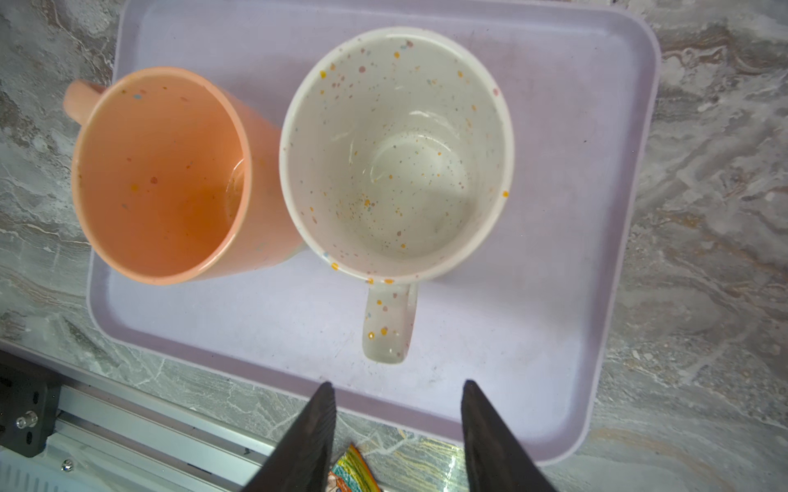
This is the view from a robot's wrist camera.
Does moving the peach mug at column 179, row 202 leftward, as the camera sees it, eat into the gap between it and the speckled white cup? no
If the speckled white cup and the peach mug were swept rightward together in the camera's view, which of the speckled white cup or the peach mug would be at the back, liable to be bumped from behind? the peach mug
